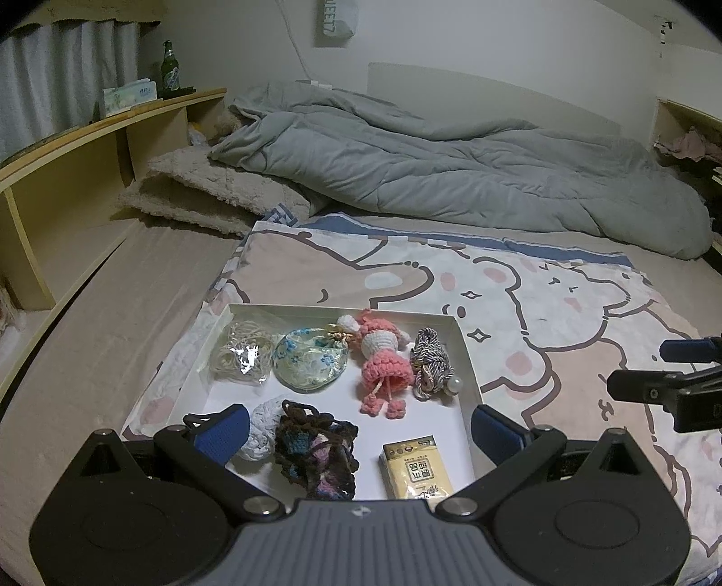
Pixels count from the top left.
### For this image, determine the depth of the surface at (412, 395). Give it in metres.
Approximately 0.390 m

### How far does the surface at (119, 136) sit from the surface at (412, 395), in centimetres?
Approximately 116.8 cm

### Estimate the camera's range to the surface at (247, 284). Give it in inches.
Approximately 20.3 in

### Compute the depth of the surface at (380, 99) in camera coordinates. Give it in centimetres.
Approximately 102.5 cm

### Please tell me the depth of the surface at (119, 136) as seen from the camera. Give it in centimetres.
Approximately 75.6 cm

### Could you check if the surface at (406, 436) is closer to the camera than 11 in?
No

